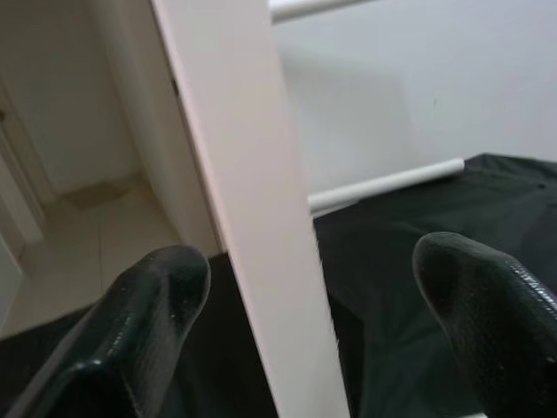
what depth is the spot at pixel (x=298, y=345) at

about 20.9 centimetres

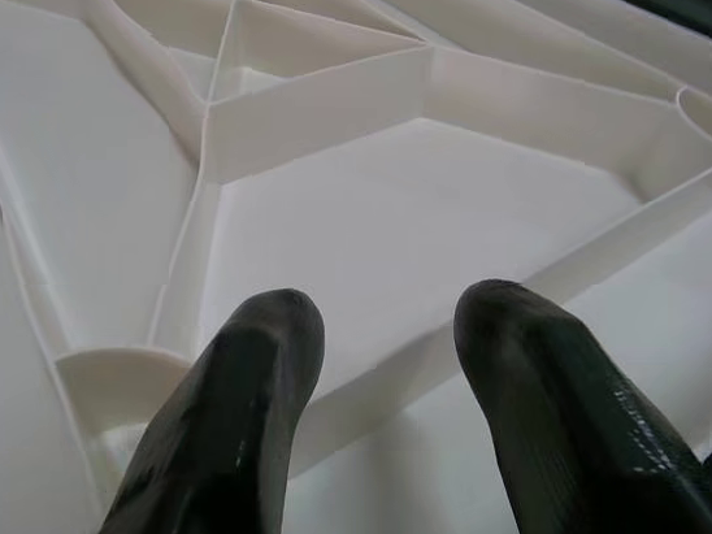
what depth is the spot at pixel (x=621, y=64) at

about 22.8 centimetres

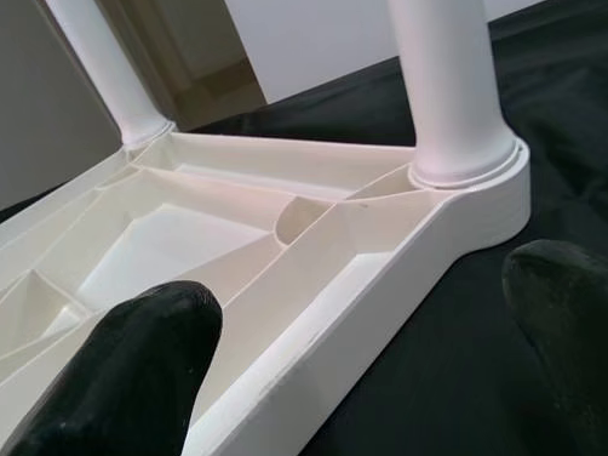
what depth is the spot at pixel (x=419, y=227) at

about 20.6 centimetres

